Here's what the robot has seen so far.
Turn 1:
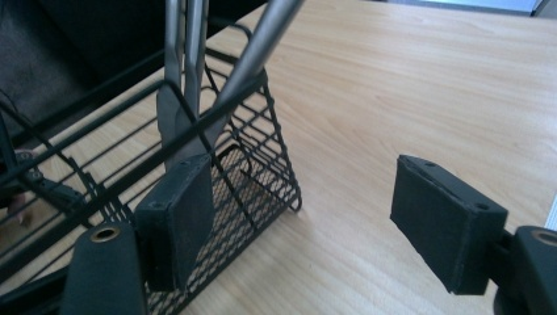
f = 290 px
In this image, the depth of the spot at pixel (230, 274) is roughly 8.2 in.
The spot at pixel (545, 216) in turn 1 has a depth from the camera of 7.4 in.
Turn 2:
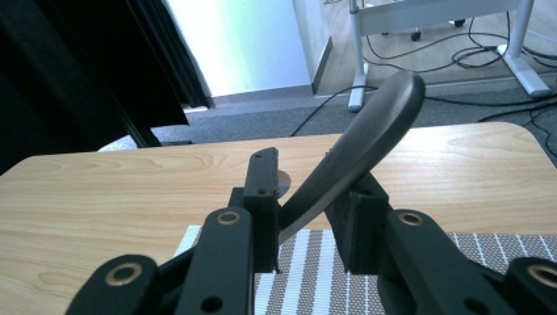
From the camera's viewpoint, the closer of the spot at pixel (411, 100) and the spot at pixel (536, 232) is the spot at pixel (411, 100).
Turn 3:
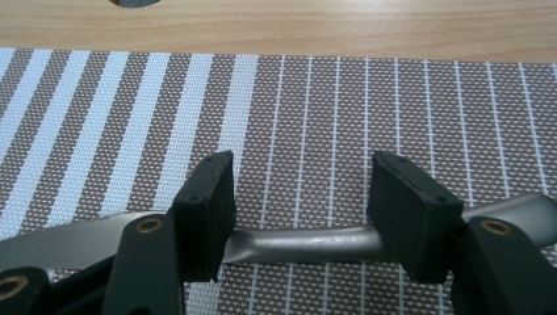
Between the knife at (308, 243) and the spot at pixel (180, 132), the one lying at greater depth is the spot at pixel (180, 132).
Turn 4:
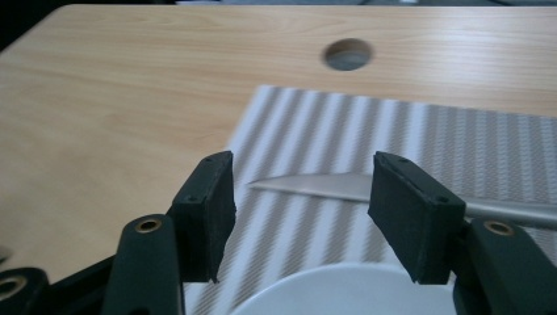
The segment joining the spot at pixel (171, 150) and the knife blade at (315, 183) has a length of 5.5 in.
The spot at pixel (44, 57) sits 16.8 in from the camera.
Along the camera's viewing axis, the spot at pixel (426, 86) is 9.4 in out.
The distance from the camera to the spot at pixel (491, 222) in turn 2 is 8.3 in.
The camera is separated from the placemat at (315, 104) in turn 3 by 4.9 in.
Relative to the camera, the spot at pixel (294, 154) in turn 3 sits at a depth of 4.7 in.
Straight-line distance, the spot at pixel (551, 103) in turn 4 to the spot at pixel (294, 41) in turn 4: 8.9 in.
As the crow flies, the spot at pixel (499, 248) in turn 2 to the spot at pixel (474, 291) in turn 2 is 7.5 in.
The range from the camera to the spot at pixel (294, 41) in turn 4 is 12.3 in.
